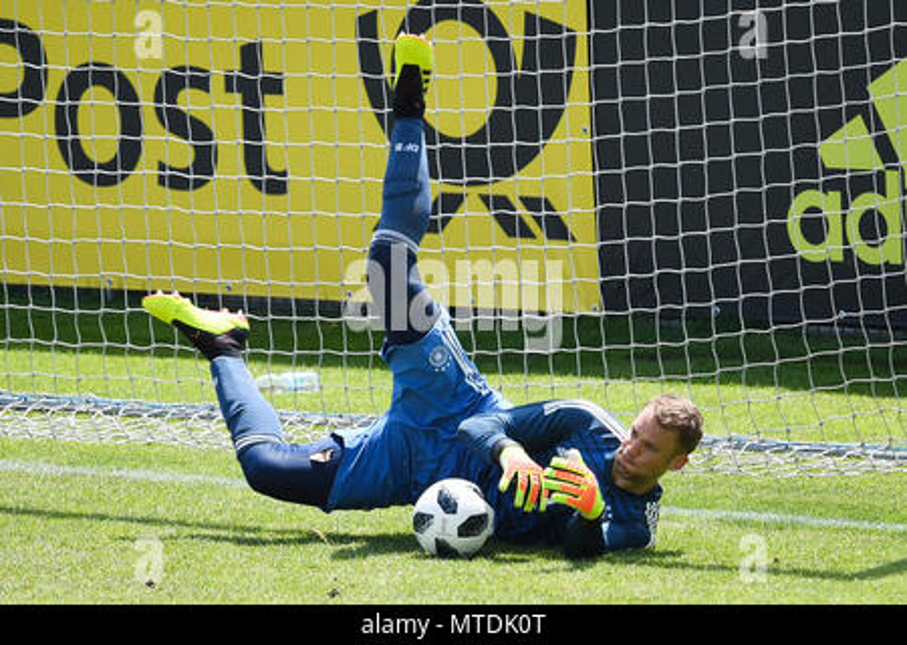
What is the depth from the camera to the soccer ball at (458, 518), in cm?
1007.8
